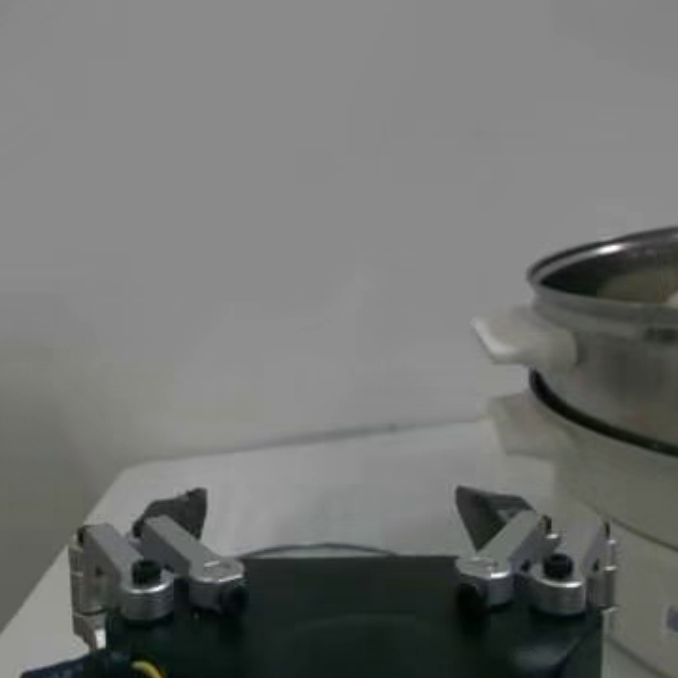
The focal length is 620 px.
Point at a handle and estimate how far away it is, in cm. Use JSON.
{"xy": [518, 337], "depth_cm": 35.1}
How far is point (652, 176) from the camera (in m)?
0.66
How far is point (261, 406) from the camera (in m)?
0.76
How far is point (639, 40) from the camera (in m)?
0.62
